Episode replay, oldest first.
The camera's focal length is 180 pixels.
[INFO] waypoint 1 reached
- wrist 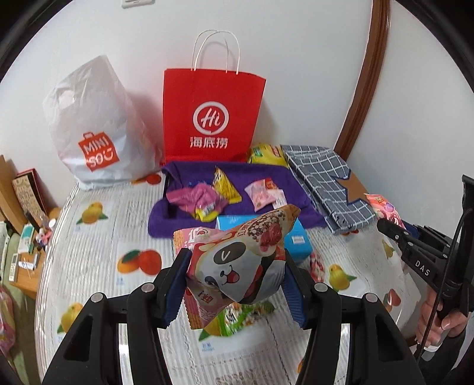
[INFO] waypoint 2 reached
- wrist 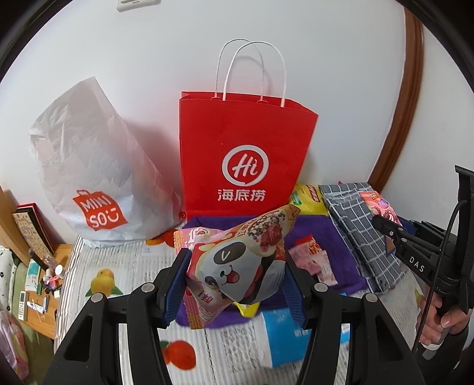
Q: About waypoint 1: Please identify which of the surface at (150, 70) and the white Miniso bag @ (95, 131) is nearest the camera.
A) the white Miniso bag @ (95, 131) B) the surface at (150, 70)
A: A
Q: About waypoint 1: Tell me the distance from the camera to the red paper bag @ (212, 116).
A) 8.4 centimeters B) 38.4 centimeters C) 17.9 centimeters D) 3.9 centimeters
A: B
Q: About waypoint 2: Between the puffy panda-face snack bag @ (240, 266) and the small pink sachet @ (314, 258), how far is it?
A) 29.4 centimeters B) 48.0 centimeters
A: A
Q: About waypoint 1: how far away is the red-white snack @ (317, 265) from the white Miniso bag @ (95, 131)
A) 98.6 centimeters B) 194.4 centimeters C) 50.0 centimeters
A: C
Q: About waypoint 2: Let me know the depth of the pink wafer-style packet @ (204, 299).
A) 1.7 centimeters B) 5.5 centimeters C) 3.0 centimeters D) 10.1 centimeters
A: D
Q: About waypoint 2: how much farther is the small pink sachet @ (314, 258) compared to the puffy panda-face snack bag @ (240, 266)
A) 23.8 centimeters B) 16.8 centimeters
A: A
